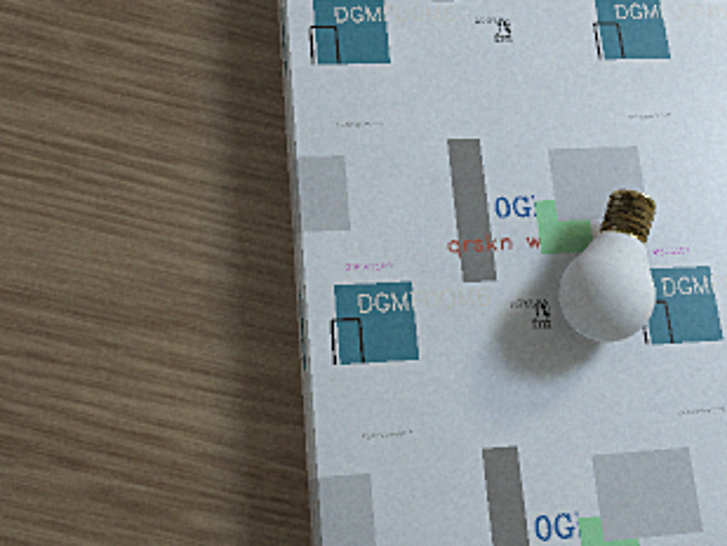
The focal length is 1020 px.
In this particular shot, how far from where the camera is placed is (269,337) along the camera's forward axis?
26.2cm

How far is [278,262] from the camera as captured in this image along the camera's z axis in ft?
0.876

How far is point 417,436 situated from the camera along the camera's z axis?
0.244 m

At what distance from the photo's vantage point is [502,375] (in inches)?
9.83

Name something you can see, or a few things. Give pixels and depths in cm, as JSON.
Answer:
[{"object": "bulb", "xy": [612, 274], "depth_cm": 23.6}, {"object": "book", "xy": [467, 212], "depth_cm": 25.9}]

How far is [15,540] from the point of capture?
0.797 ft
